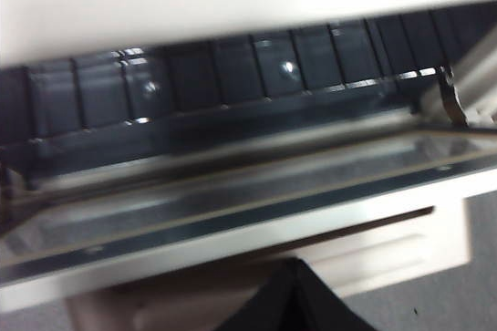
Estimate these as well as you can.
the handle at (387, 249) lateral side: right
